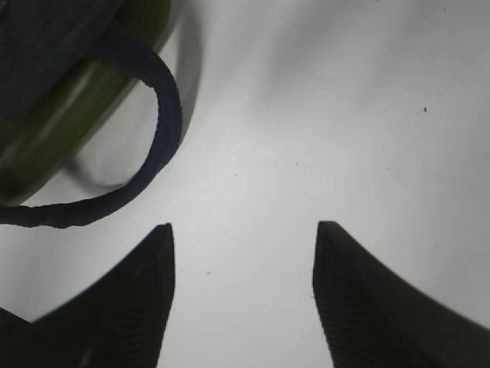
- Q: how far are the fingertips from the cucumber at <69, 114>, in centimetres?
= 13
